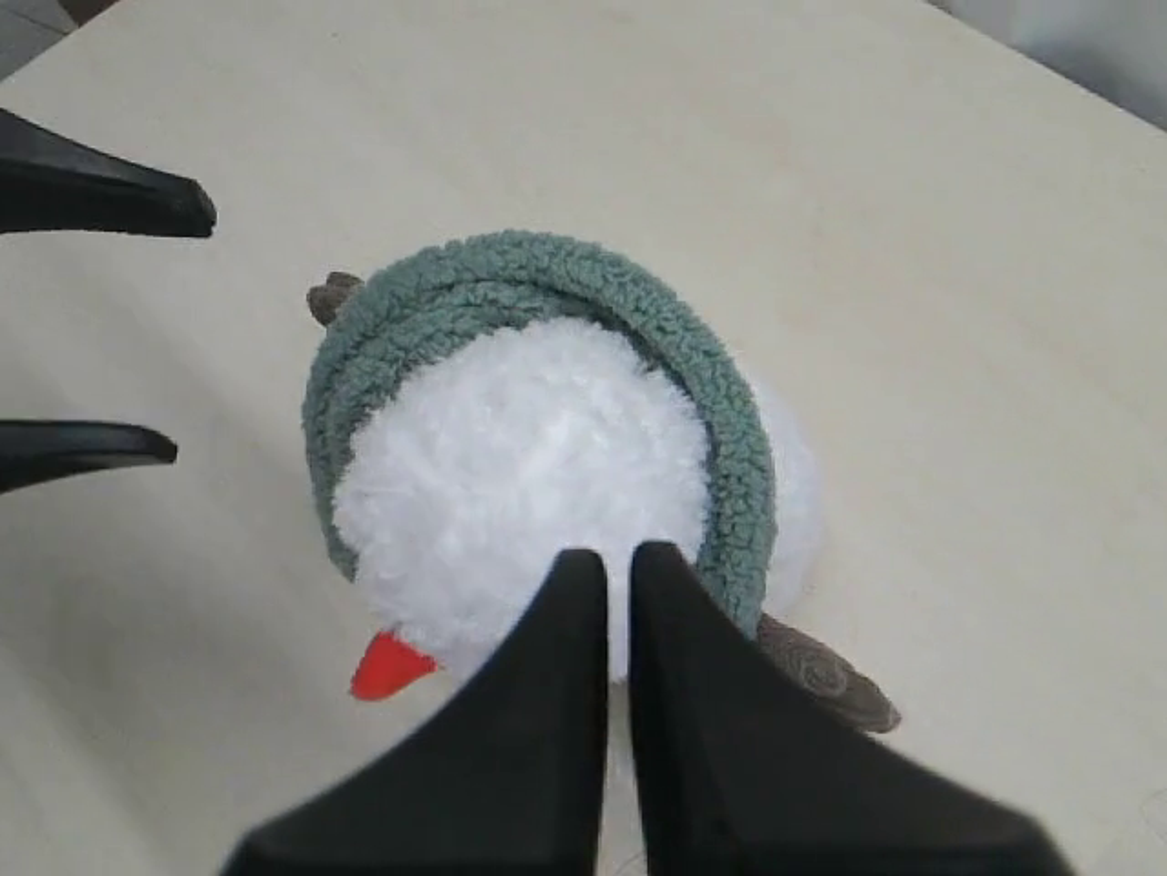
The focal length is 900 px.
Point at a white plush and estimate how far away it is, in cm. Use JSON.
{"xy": [524, 448], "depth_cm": 22.4}
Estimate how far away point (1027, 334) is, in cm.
42.2
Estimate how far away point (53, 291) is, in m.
0.469
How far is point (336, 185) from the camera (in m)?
0.487
